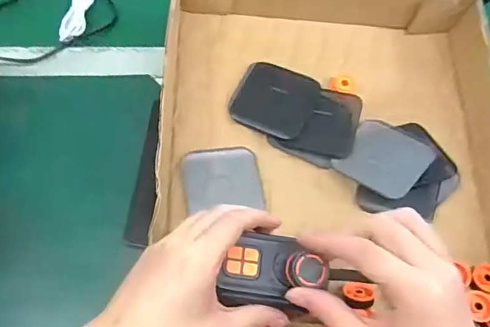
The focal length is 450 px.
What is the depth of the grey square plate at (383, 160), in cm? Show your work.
Endpoints: (356, 132), (424, 173)
Physical span ≈ 7.5 cm
Span in the image = √((424 − 356)² + (173 − 132)²) = 79 px
Depth = focal length × physical span ÷ span in the image = 450 × 7.5 ÷ 79 = 42.7 cm
